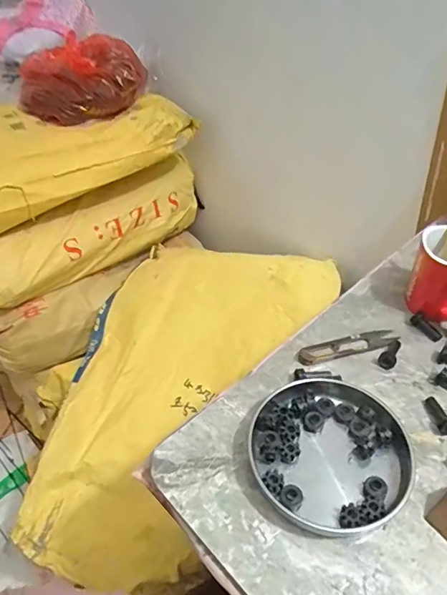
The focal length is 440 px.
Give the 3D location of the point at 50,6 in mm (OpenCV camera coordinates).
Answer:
(-482, -812, 1235)

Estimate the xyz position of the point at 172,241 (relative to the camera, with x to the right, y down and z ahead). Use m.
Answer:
(-0.155, -0.170, 1.339)

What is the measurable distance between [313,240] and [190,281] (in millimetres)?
856

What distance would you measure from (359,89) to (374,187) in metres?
0.33

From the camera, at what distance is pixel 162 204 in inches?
45.26

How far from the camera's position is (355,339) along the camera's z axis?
20.16 inches

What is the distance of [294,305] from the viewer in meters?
0.92

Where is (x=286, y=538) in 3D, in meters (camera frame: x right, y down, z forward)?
(0.052, 0.198, 0.365)

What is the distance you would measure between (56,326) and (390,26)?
4.193 ft

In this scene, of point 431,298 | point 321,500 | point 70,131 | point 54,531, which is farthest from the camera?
point 70,131

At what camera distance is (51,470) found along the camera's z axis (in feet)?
2.88

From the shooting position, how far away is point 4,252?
3.085ft

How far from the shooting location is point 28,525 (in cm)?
82.9

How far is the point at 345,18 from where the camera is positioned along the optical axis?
1309mm

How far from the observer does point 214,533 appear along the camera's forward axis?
14.53 inches

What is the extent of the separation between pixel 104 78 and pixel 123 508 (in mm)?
890

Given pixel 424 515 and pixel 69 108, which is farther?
pixel 69 108

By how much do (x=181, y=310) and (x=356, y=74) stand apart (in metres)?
1.00

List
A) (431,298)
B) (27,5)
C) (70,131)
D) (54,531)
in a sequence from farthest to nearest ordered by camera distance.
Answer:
(27,5)
(70,131)
(54,531)
(431,298)

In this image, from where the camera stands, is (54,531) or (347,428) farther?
(54,531)

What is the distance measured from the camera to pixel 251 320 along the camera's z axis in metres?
0.94

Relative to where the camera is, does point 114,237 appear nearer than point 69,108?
No

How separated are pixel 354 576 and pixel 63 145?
89.3cm
